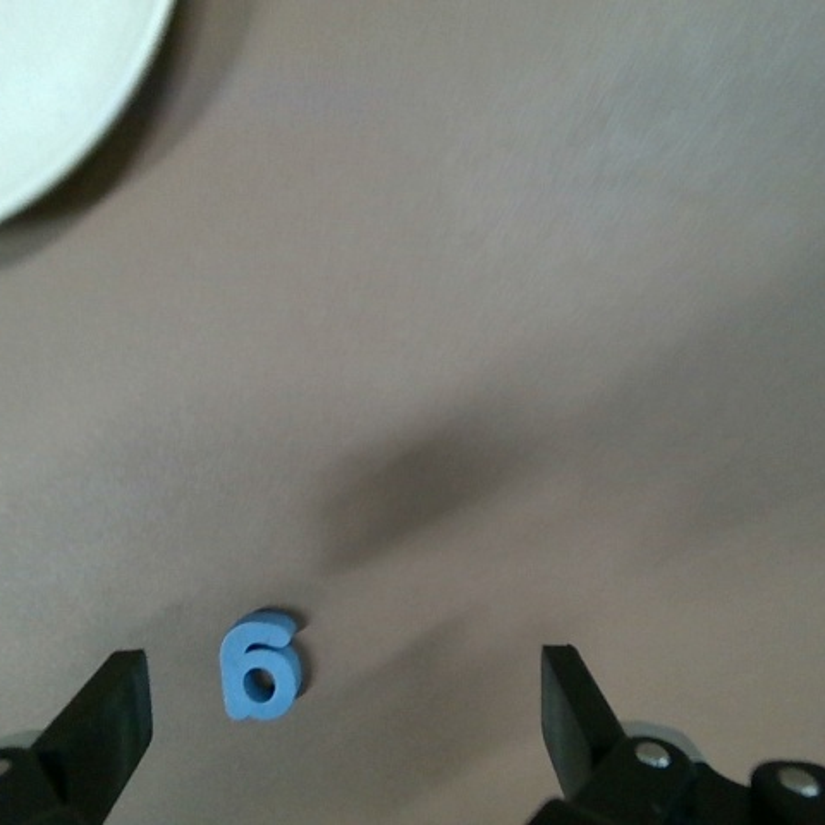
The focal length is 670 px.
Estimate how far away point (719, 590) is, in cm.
20.1
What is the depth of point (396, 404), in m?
0.20
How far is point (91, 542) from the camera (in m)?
0.21
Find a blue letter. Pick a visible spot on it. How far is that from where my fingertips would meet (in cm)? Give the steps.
Where the fingertips would meet: at (346, 657), depth ≈ 16.4 cm
Blue letter: at (258, 660), depth ≈ 20.6 cm
Forward = object depth − fingertip depth = 20.6 − 16.4 = 4.2 cm
Right of the fingertips ≈ -3.0 cm
Down from the fingertips ≈ 1.7 cm
Distance = √(forward² + right² + down²) = √(4.2² + (-3.0)² + 1.7²) = 5.4 cm
